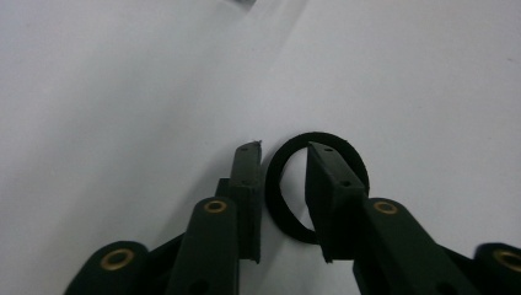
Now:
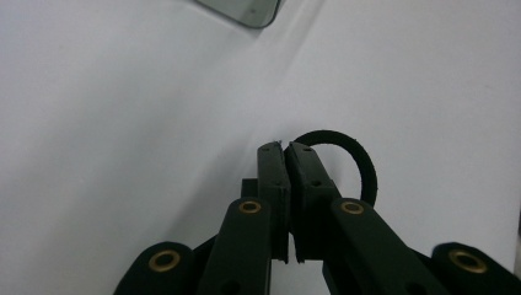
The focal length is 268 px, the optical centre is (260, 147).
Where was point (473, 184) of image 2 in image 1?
[495, 172]
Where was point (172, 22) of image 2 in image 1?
out of view
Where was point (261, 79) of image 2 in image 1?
[253, 56]
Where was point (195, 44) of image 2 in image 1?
[180, 19]
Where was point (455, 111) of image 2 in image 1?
[473, 89]
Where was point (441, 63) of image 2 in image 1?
[458, 36]
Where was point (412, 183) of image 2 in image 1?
[425, 171]
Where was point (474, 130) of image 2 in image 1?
[496, 111]
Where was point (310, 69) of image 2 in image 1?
[309, 45]
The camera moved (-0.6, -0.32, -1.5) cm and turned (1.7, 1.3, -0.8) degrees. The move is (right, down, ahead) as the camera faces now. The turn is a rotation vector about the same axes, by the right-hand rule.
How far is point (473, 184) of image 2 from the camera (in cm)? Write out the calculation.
Same point in image 1: (495, 172)
Lens distortion: small
Without the rotation = (495, 172) rotated by (-1.7, -1.3, 0.8) degrees = (485, 183)
Parallax in x = 485 − 473 = 12 px
Pixels from centre = 485 − 260 = 225 px
Depth = (focal length × move right − pixels from centre × move ahead) / parallax = (268 × (-0.6) − 225 × (-1.5)) / 12 = (-160.8 − (-337.5)) / 12 = 176.7 / 12 = 14.7 cm
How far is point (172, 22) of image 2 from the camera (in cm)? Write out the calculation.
Same point in image 1: out of view, so can't triangulate
Estimated depth ≈ 15.0 cm
